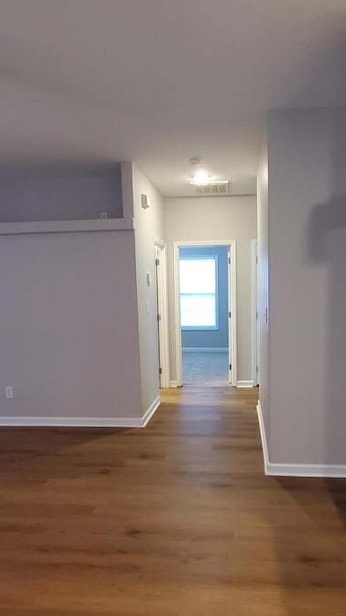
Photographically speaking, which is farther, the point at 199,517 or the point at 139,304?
the point at 139,304

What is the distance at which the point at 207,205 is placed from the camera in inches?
213

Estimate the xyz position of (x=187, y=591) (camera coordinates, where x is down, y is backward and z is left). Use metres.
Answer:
(1.31, -1.79, -0.07)

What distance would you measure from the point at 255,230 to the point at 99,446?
10.7ft

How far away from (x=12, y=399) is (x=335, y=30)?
4.05 metres

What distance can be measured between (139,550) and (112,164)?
339cm

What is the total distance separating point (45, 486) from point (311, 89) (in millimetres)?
3160

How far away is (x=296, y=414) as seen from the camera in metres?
2.83

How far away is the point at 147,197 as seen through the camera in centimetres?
449

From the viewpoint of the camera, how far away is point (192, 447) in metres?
3.49

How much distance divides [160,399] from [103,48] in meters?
3.80

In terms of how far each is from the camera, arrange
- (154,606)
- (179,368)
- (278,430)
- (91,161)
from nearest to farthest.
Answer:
1. (154,606)
2. (278,430)
3. (91,161)
4. (179,368)

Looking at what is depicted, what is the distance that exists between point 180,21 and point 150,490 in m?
2.69

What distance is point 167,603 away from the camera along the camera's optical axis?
173 centimetres

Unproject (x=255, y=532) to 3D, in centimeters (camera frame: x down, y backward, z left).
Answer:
(129, -222, -48)

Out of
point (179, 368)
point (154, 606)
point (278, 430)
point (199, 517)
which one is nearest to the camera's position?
point (154, 606)

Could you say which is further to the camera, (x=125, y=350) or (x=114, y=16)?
(x=125, y=350)

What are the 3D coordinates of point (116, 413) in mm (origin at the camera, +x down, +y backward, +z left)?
(1090, -4122, 571)

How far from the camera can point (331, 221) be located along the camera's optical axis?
8.99 ft

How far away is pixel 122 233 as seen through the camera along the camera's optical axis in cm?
401

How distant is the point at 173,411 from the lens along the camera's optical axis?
457cm

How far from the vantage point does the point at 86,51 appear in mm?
2152

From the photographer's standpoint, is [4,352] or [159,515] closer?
[159,515]
